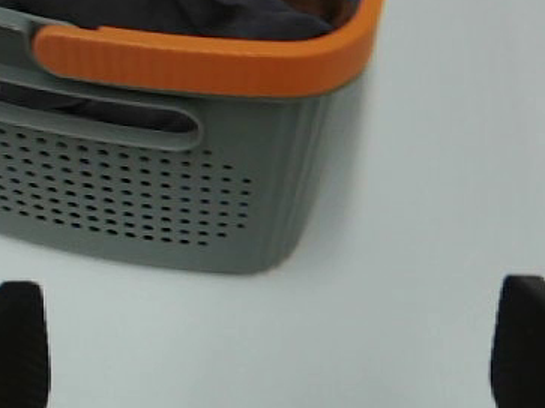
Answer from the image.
What distance is the point at [403, 234] from the camera at?
0.494 meters.
Give me the depth of the point at [293, 299].
0.456 meters.
Which is farther away in this picture, the point at [35, 234] or the point at [107, 150]?
The point at [35, 234].
Calculate the distance from the point at [56, 171] to the point at [403, 234].
0.230 meters.
